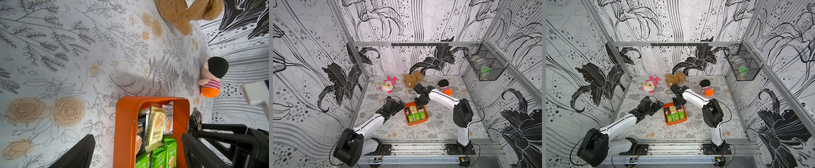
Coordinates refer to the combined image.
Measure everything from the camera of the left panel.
* **the surface at (232, 83) to the box wall seen at (125, 130) dist (inches):** 32.3
* **depth reading for the surface at (54, 32) (inches):** 4.9
* **camera distance difference the surface at (232, 83) vs the surface at (141, 157) (inches):** 17.7
* **depth of the surface at (171, 155) (inches):** 9.4
* **the surface at (171, 155) / the surface at (141, 157) distance (inches):** 4.2
* **nearer the camera, the box wall seen at (125, 130) or the surface at (152, 129):** box wall seen at (125, 130)
